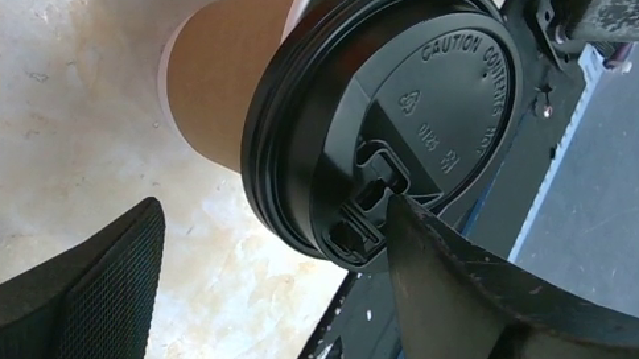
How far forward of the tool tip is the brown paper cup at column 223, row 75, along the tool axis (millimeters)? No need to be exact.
Looks like 41 millimetres.
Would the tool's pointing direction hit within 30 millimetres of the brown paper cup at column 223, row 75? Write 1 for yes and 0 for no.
1
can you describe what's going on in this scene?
a brown paper cup with a black plastic lid is on a pale, stained surface, with two dark gripper fingers reaching in from the bottom of the view. past the edge of the surface there's some dark hardware and a grey area on the right.
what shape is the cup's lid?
round, with a raised rim
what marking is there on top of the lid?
it has raised lettering that includes the words "caution contents hot".
